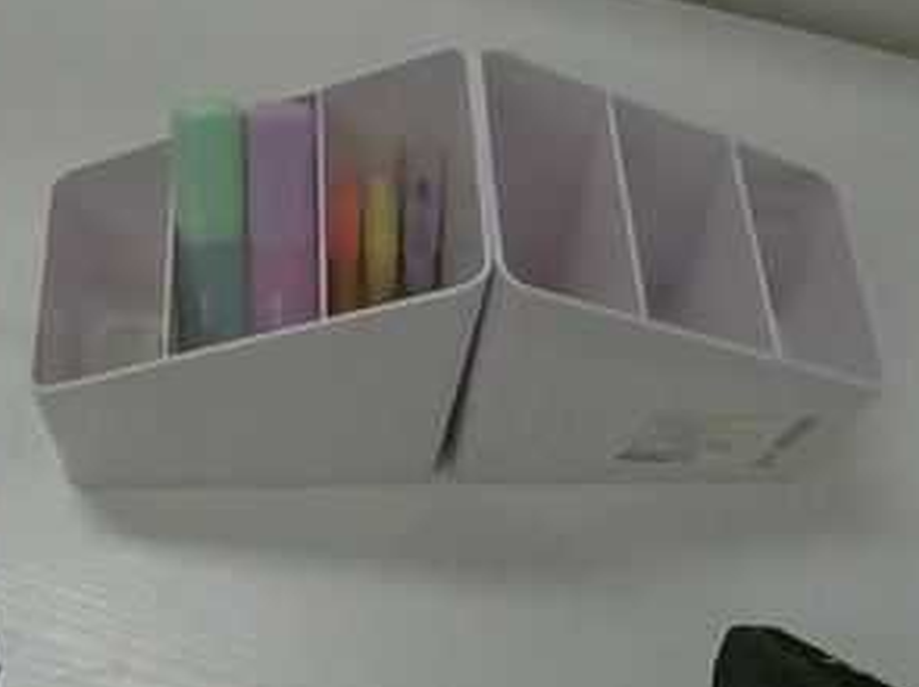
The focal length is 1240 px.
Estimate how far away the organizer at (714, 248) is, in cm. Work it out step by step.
True size ≈ 12.8 cm
Edges: (665, 479), (689, 127)
Size in pixels = √((689 - 665)² + (479 - 127)²) = 353 px
Distance = focal length · true size / size in pixels = 1240 · 12.8 / 353 = 45.0 cm
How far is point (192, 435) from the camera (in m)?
0.430
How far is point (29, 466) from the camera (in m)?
0.470
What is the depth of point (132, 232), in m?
0.469
